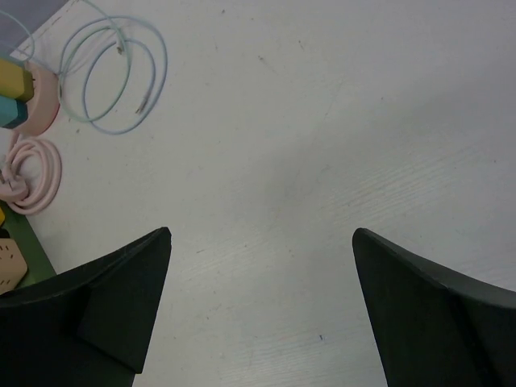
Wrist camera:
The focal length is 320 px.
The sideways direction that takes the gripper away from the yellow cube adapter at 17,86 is right.
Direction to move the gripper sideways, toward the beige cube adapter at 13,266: left.
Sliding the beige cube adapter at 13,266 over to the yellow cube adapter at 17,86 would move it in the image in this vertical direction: up.
